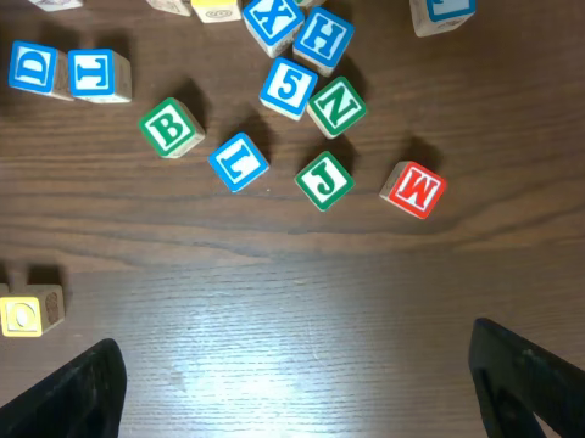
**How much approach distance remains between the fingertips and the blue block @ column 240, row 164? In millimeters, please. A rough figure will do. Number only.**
185

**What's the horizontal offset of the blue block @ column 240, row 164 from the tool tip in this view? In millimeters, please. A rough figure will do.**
30 to the left

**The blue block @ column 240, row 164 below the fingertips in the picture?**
no

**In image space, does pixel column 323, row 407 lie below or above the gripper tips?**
below

